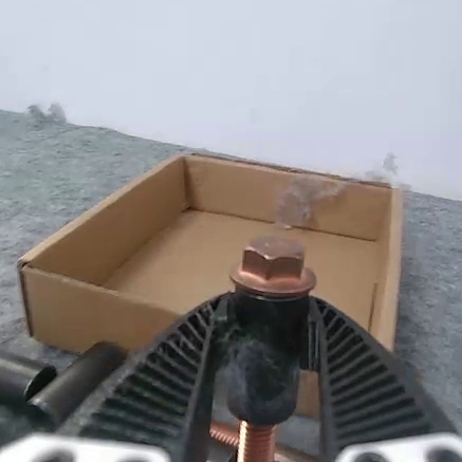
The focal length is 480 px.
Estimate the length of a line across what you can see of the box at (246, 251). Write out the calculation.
Actual span: about 18.3 cm
Endpoints: (26, 253), (400, 250)
Span in the image = sqrt((400 - 26)^2 + (253 - 250)^2) = 374 px
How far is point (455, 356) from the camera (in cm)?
24.3
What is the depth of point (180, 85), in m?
0.49
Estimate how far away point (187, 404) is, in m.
0.09
